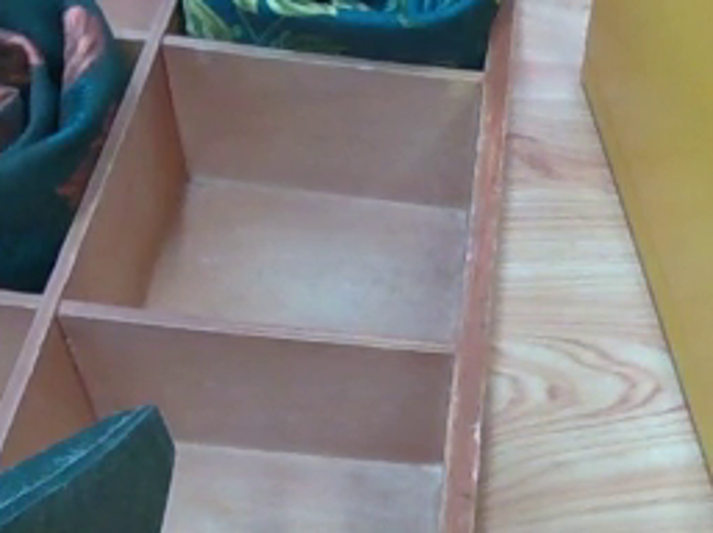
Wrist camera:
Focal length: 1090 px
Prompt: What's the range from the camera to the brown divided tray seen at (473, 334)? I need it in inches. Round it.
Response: 9 in.

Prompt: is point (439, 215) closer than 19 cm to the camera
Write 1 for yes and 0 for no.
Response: 0

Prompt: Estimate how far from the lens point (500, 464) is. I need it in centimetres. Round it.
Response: 25 cm.

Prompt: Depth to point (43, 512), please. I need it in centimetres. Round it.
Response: 11 cm.

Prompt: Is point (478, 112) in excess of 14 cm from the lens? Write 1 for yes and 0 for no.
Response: 1

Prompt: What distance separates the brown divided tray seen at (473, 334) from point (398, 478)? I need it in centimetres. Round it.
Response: 5 cm.

